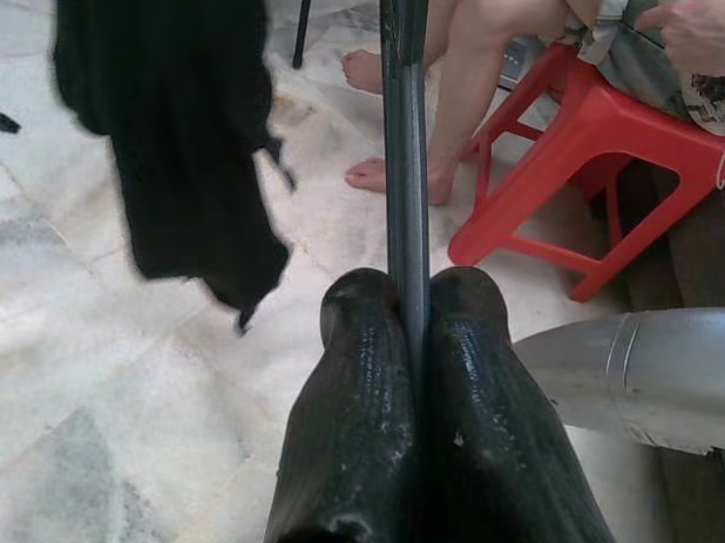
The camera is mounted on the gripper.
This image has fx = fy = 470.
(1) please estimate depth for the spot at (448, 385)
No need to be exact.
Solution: 6 cm
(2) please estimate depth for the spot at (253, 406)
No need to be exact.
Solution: 78 cm
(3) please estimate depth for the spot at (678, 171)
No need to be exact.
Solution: 72 cm
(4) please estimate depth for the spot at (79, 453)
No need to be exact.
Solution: 69 cm
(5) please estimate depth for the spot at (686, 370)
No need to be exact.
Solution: 28 cm
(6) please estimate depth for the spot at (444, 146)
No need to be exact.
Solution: 93 cm
